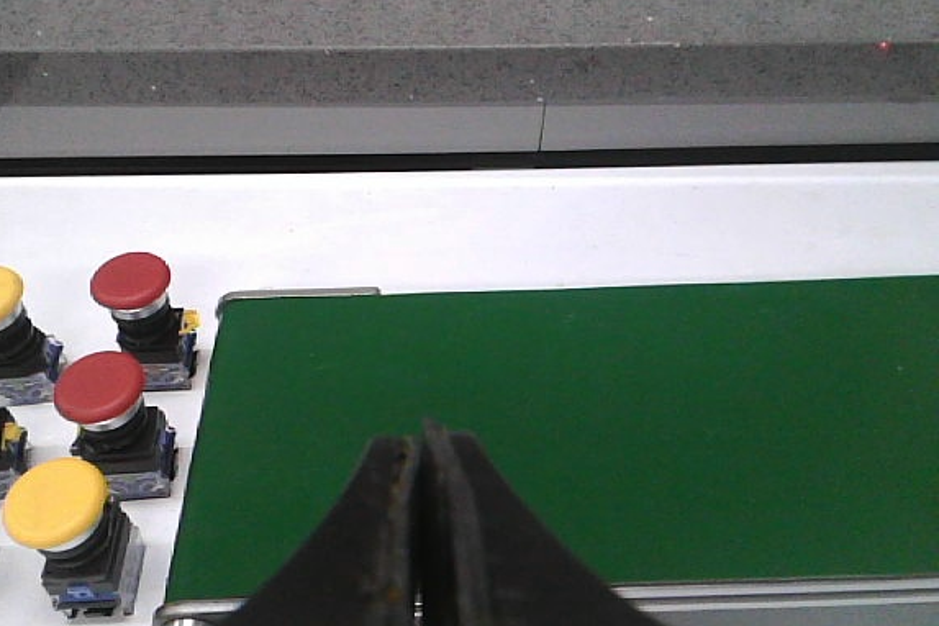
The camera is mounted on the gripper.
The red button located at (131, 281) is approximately 37 mm in width.
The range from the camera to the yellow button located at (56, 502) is 310 mm.
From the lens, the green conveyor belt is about 333 mm away.
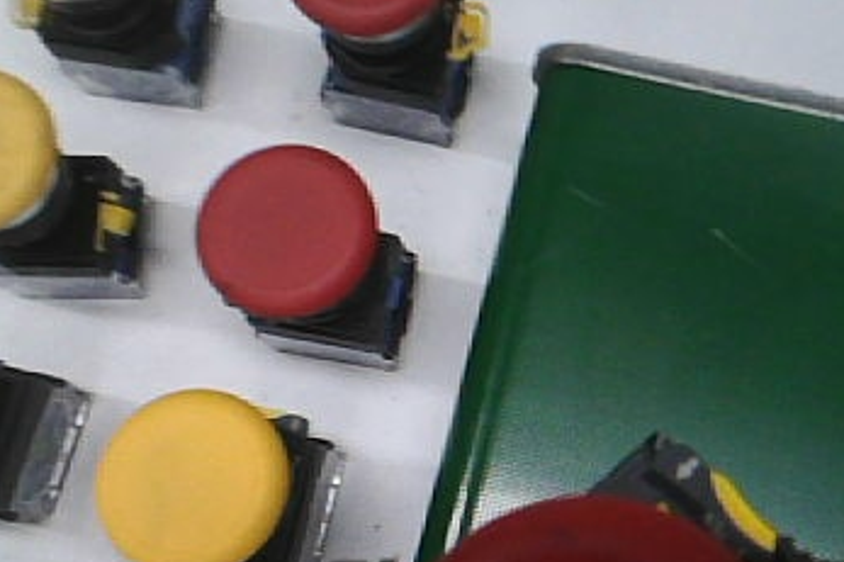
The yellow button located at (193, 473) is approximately 37 mm in width.
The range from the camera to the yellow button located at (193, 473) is 238 mm.
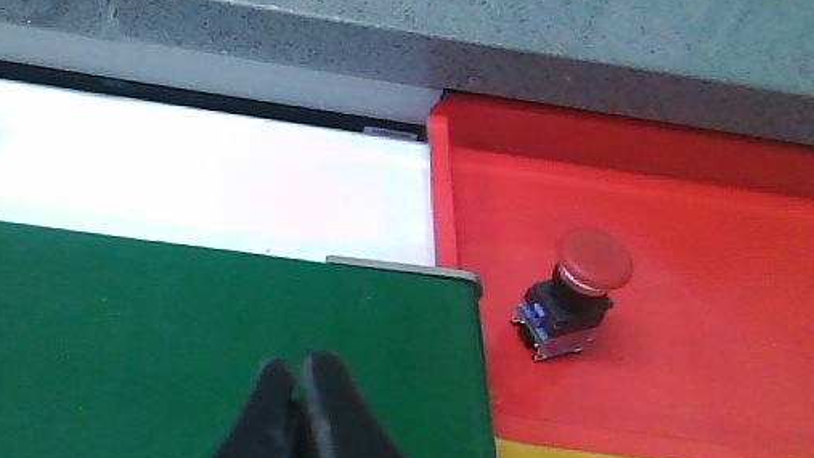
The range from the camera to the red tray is 450 mm.
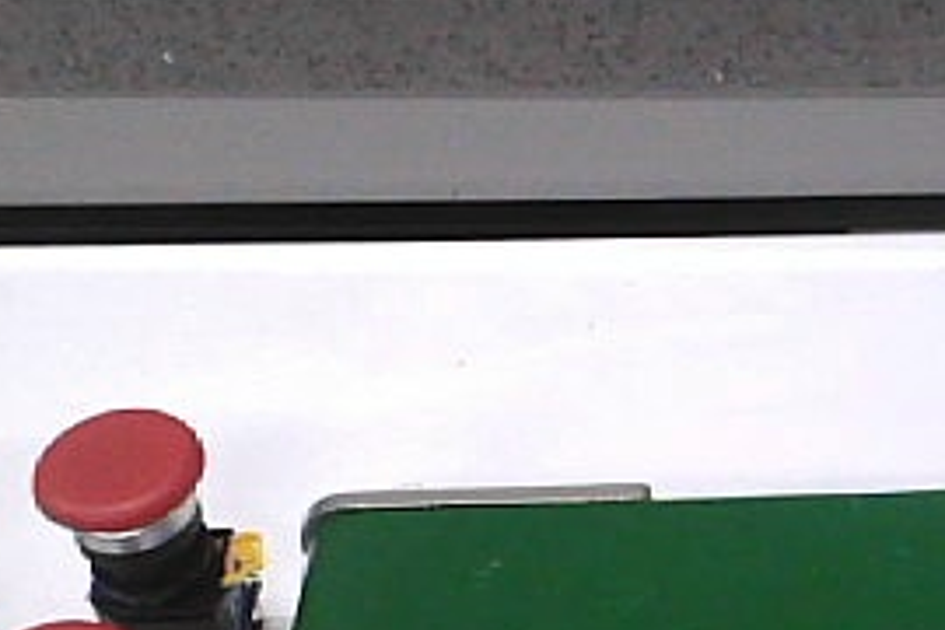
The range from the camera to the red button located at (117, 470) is 392 mm.
